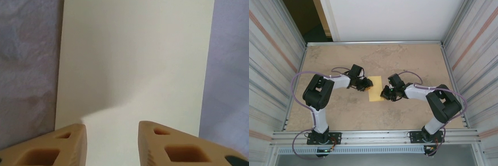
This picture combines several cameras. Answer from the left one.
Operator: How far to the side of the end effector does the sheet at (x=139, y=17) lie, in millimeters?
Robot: The lateral offset of the sheet at (x=139, y=17) from the gripper fingertips is 12 mm right.
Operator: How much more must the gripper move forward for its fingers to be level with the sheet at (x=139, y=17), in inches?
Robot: Measured along the approach axis, the fingertips are short of the sheet at (x=139, y=17) by 0.8 in.
